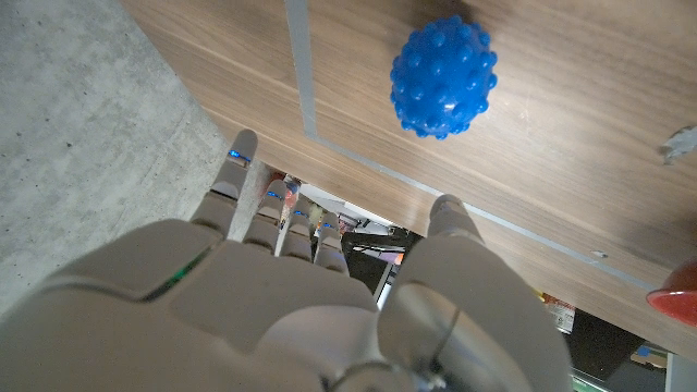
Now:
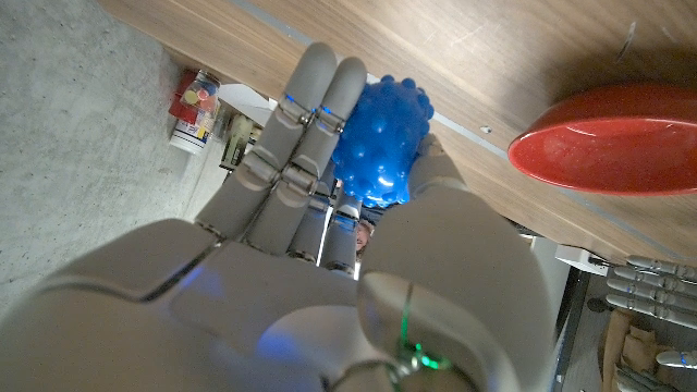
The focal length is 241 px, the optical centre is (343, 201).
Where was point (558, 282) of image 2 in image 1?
out of view
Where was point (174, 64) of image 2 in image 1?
[268, 170]
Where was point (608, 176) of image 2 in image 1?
out of view
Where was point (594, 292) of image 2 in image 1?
out of view
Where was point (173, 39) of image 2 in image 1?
[277, 163]
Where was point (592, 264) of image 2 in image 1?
out of view
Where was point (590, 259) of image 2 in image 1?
out of view
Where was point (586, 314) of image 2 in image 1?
out of view
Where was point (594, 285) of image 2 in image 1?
out of view
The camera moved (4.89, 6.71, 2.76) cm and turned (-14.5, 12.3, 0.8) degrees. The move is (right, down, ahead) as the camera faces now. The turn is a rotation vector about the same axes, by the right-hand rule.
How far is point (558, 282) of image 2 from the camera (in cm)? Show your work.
Match in image 1: out of view, so can't triangulate
Depth by eye ≈ 173.4 cm
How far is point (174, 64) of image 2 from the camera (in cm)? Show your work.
Match in image 1: (268, 170)
Lens distortion: small, but non-square pixels can throw off triangulation
Depth by eye ≈ 73.7 cm
